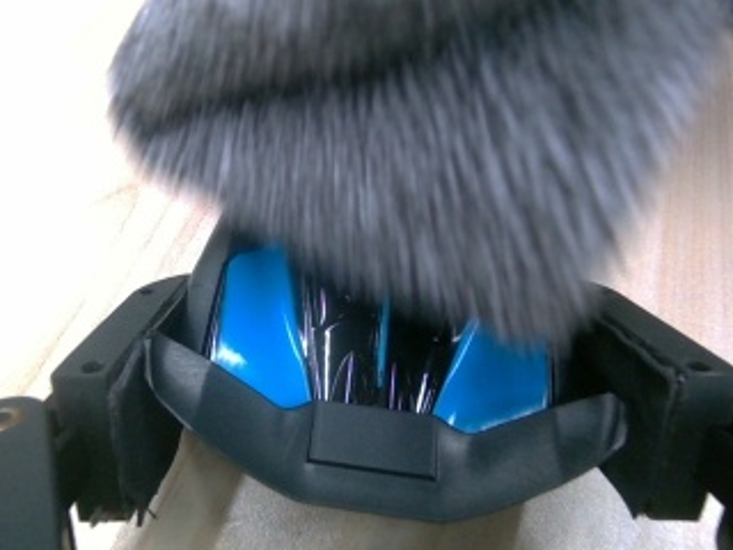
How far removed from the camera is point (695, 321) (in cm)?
12.2

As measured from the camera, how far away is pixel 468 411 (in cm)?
6.6

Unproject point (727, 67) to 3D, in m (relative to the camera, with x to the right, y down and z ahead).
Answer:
(0.116, -0.067, 0.171)

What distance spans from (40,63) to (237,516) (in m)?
0.147

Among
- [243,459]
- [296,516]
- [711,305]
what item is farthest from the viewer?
[711,305]

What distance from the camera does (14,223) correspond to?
11.7 centimetres

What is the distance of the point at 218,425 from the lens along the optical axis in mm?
60

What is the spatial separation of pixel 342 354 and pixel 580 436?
0.031 meters

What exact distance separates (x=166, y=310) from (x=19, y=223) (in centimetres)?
7.5

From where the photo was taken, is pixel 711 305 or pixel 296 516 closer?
pixel 296 516

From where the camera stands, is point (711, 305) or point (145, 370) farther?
point (711, 305)

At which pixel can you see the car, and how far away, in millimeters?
(264, 333), 70 millimeters

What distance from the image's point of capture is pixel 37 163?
12.6 centimetres

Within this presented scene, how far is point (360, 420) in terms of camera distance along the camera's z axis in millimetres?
60

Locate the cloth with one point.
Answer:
(408, 147)

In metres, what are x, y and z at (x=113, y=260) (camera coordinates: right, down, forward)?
(-0.061, -0.004, 0.114)

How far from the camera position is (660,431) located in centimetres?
6.4

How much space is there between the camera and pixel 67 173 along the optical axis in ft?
0.413
